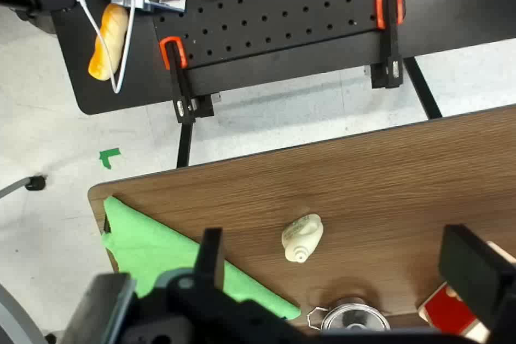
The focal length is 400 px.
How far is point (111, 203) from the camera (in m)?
0.614
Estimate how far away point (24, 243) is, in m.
1.581
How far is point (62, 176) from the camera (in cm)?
147.1
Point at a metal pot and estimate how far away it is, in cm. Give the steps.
Location: (352, 316)
Edges: (308, 313), (382, 314)
Size in the image = √((382 − 308)² + (314 − 313)²) = 74 px
Actual size ≈ 11.3 cm
Depth = focal length × actual size ÷ size in the image = 400 × 11.3 ÷ 74 = 61.1 cm
